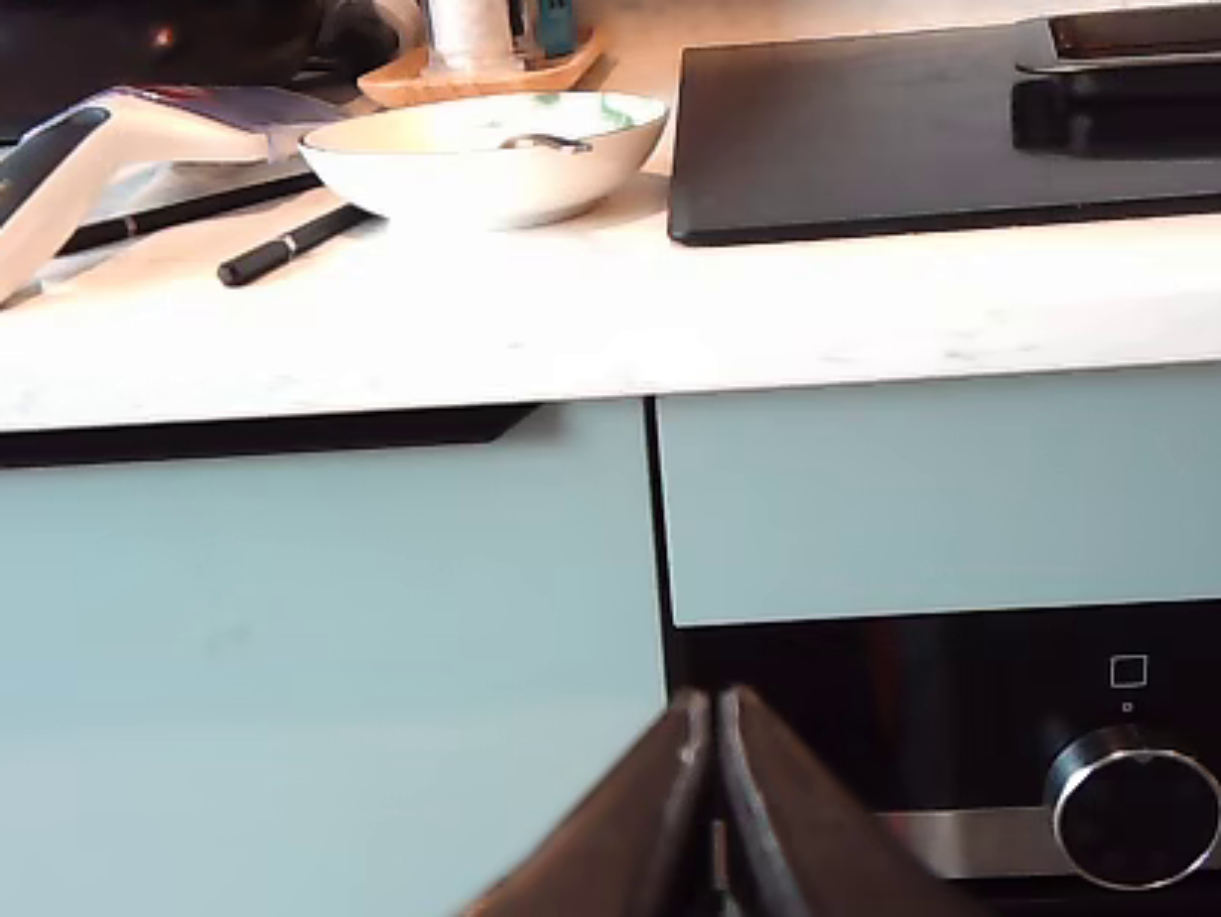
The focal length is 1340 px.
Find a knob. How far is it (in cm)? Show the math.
Location: (1136, 808)
Opposite edges: (1049, 772), (1209, 852)
Apparent size = sqrt((1209 - 1049)^2 + (852 - 772)^2) = 179 px
Actual size ≈ 5.5 cm
Depth = focal length * actual size / apparent size = 1340 * 5.5 / 179 = 41.2 cm
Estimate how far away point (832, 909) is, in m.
0.088
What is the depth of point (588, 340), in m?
0.362
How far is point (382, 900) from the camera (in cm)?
45.9
